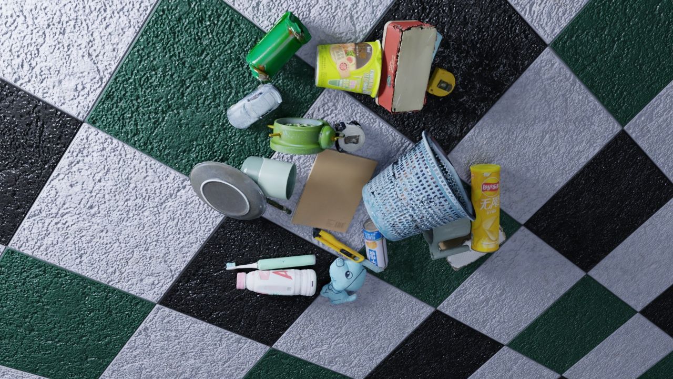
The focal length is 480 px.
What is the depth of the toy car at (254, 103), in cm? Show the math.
Opposite edges: (230, 123), (277, 89)
Actual size across the line of sight ≈ 12.0 cm
Apparent size = √((277 - 230)² + (123 - 89)²) = 58 px
Depth = focal length · actual size / apparent size = 480 · 12.0 / 58 = 99.3 cm
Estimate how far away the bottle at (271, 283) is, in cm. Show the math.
Opposite edges: (237, 281), (316, 283)
Actual size across the line of sight ≈ 20.2 cm
Apparent size = √((316 - 237)² + (283 - 281)²) = 79 px
Depth = focal length · actual size / apparent size = 480 · 20.2 / 79 = 122.7 cm
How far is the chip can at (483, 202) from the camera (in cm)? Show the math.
Opposite edges: (485, 164), (485, 252)
Actual size across the line of sight ≈ 21.9 cm
Apparent size = 252 - 164 = 88 px
Depth = focal length · actual size / apparent size = 480 · 21.9 / 88 = 119.5 cm
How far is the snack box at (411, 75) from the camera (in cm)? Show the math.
Opposite edges: (416, 26), (396, 113)
Actual size across the line of sight ≈ 18.5 cm
Apparent size = √((416 - 396)² + (113 - 26)²) = 89 px
Depth = focal length · actual size / apparent size = 480 · 18.5 / 89 = 99.8 cm
